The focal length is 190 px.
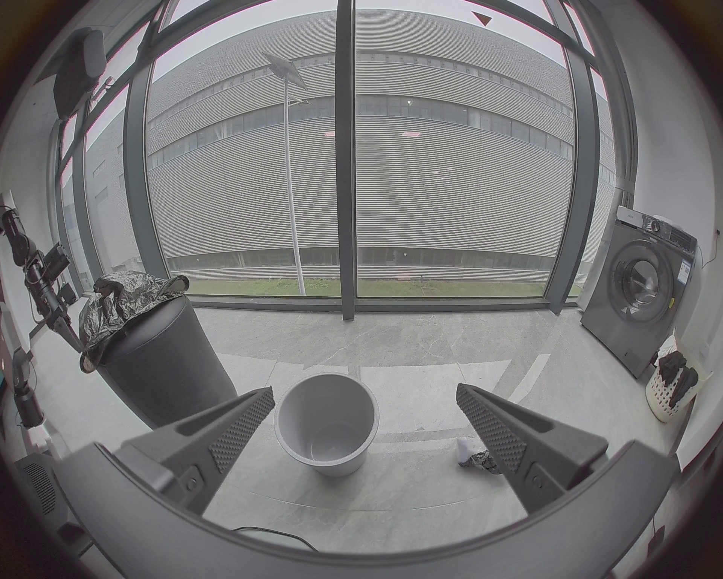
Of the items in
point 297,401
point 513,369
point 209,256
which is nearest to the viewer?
point 297,401

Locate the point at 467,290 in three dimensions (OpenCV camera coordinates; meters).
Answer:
(0.382, 0.002, 0.652)

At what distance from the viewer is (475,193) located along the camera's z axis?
1.658ft

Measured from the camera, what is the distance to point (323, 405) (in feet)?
0.930

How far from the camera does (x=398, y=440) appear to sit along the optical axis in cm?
29.4

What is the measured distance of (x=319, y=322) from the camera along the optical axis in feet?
1.934

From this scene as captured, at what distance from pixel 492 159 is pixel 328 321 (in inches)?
27.99

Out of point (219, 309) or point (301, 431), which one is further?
point (219, 309)

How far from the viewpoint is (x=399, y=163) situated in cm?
48.8

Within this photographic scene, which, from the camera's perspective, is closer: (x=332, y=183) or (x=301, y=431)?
(x=301, y=431)

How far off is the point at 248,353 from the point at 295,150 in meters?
0.585

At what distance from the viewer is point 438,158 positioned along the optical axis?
0.469 metres

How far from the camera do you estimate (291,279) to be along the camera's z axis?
2.144 feet

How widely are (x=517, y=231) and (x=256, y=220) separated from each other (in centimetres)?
88.9

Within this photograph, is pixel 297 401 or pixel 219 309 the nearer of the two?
pixel 297 401

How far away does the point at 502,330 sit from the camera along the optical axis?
53.2cm

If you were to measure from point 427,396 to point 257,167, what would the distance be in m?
0.761

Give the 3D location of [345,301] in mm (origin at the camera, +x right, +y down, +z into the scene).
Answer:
(-46, 34, 574)

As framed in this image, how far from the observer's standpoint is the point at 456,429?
0.982 feet

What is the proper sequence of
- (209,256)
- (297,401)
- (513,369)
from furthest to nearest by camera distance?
1. (209,256)
2. (513,369)
3. (297,401)

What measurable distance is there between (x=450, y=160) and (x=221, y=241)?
79.7cm

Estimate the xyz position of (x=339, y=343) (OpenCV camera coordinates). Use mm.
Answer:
(-59, 142, 513)

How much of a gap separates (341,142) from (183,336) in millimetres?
489
